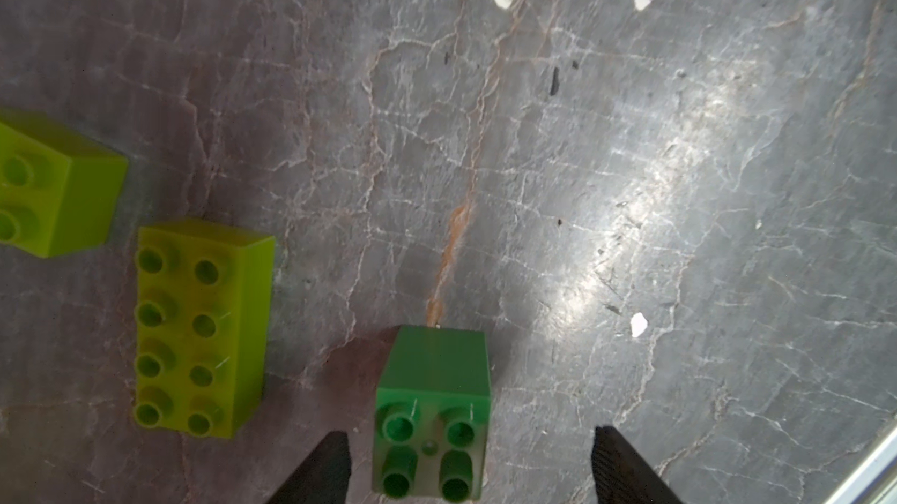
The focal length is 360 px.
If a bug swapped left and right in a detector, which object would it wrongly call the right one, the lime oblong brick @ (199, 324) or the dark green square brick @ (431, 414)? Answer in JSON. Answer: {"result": "the lime oblong brick"}
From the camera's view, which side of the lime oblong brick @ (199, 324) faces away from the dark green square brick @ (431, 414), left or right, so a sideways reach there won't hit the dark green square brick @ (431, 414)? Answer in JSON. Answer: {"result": "left"}
